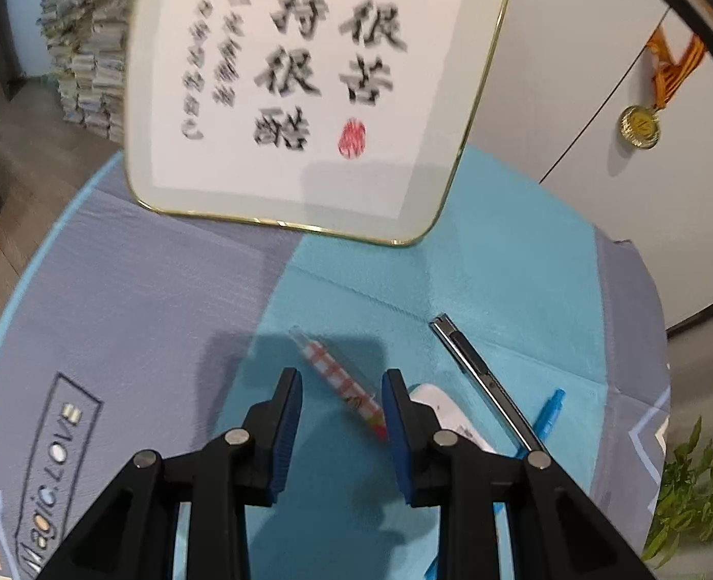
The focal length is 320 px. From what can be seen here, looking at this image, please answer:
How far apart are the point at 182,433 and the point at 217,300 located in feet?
0.230

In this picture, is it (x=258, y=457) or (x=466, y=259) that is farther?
(x=466, y=259)

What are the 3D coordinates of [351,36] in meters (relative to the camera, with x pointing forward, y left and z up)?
(0.111, 0.001, 0.118)

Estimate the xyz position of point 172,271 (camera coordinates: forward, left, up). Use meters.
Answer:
(0.152, 0.101, 0.011)

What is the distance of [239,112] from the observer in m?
0.131

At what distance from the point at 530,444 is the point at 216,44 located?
0.267 metres

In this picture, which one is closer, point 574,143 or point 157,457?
point 157,457

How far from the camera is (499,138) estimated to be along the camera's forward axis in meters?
0.401

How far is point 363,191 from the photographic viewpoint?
16.2 cm

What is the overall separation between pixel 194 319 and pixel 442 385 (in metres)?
0.134

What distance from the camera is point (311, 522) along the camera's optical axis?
116mm

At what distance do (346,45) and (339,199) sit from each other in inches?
3.26

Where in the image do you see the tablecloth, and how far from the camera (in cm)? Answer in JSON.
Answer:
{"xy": [90, 323], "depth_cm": 12.7}

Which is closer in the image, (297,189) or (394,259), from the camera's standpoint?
(297,189)

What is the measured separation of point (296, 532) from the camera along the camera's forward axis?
4.41 inches

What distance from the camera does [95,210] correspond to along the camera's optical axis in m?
0.154

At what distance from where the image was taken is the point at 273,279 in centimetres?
16.3

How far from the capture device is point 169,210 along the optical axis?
0.162 metres
